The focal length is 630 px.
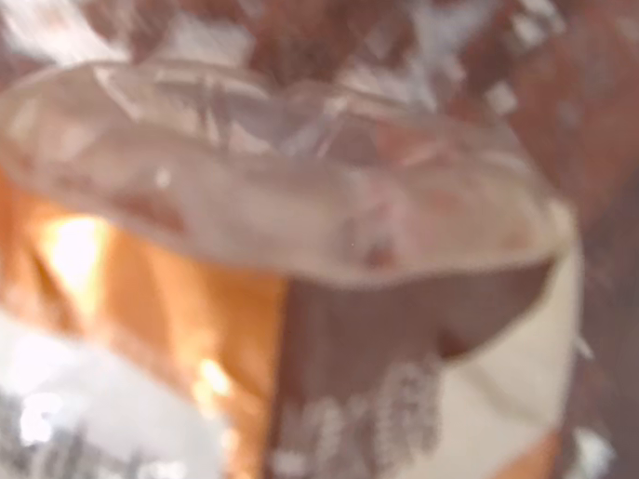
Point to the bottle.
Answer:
(233, 365)

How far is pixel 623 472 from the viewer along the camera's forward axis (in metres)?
0.11

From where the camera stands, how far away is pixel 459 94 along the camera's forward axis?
0.316ft

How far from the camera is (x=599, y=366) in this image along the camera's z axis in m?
0.11

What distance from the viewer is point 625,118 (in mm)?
99

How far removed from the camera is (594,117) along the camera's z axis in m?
0.10

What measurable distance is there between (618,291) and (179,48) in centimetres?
7.3

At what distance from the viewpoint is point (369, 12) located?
3.63 inches

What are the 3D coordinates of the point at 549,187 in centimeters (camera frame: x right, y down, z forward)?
(3.1, -0.8, 10.0)

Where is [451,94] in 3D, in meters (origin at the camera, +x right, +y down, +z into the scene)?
(0.018, -0.020, 0.096)

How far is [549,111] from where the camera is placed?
9.8 cm

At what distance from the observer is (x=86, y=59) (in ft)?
0.30
